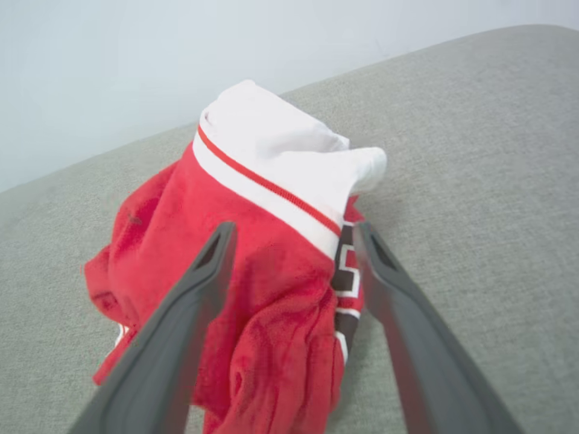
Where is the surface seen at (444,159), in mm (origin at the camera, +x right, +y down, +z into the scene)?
(114, -43, 214)

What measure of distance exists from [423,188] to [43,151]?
0.773 metres

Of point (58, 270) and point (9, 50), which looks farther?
point (9, 50)

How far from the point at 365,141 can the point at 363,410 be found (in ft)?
0.640

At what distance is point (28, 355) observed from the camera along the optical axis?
0.211 metres

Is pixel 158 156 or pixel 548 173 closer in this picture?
pixel 548 173

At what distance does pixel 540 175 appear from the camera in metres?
0.183

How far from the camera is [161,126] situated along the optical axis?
0.599 meters

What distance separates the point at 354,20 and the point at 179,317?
1.819 feet

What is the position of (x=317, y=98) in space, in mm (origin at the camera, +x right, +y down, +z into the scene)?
(32, -137, 337)

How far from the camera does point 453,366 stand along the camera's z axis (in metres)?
0.060

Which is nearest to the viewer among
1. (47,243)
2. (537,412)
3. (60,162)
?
(537,412)

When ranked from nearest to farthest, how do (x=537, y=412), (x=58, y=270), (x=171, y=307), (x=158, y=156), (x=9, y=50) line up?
(x=171, y=307)
(x=537, y=412)
(x=58, y=270)
(x=158, y=156)
(x=9, y=50)

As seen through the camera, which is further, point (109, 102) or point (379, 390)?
point (109, 102)

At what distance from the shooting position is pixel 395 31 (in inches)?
19.33

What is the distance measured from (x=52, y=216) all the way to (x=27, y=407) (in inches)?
8.76

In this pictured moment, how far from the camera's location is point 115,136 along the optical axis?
24.07 inches

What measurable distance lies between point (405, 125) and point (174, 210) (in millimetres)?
205

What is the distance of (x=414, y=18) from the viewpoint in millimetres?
478

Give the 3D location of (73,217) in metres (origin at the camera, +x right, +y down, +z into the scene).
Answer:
(-0.237, 0.000, 0.318)

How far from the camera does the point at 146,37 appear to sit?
48.7cm

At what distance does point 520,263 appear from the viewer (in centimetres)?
15.4

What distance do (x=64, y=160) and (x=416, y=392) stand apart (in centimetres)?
80.7
